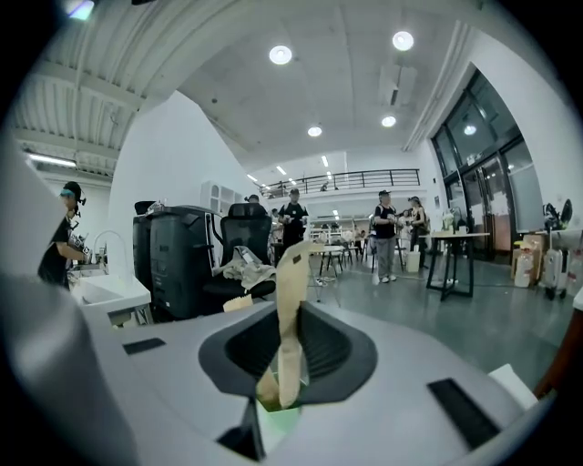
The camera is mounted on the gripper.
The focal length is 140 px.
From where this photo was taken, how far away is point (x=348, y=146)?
203.4 in

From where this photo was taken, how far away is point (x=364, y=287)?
73.8 in

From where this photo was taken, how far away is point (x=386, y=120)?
134.4 in

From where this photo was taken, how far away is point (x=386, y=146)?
182.5 in

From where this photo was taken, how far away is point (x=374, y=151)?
190.7 in

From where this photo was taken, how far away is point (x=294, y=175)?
256.8 in

